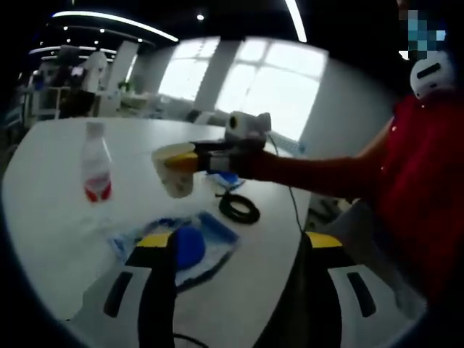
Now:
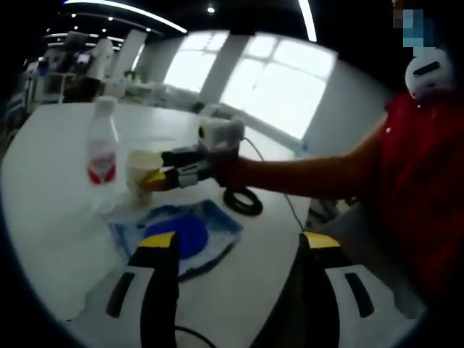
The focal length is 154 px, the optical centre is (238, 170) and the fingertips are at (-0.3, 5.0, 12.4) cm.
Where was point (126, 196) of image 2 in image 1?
[123, 212]
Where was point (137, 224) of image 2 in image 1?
[135, 237]
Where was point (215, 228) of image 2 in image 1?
[212, 238]
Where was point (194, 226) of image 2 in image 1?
[191, 237]
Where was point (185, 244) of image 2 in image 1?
[183, 254]
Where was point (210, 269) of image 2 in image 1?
[208, 278]
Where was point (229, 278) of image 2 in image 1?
[227, 287]
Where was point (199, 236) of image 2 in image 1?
[196, 248]
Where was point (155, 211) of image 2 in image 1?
[153, 224]
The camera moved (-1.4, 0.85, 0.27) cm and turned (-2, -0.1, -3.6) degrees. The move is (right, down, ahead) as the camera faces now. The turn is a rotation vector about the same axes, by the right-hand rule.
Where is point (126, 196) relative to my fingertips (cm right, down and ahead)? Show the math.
Same point in image 1: (123, 212)
Lens distortion: too large to triangulate
Depth by eye ≈ 23.1 cm
Right of the camera ≈ -21.1 cm
Down from the camera ≈ 4.9 cm
From the fingertips = (right, down, depth) - fingertips = (-21.1, 4.9, 23.1) - (-0.3, 5.0, 12.4) = (-20.8, -0.1, 10.7) cm
Between the fingers? no
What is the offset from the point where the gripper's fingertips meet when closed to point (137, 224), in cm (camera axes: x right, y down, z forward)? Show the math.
Same point in image 1: (135, 237)
Lens distortion: too large to triangulate
Depth by eye ≈ 18.8 cm
Right of the camera ≈ -15.5 cm
Down from the camera ≈ 8.3 cm
From the fingertips = (right, down, depth) - fingertips = (-15.5, 8.3, 18.8) - (-0.3, 5.0, 12.4) = (-15.2, 3.3, 6.4) cm
Between the fingers? no
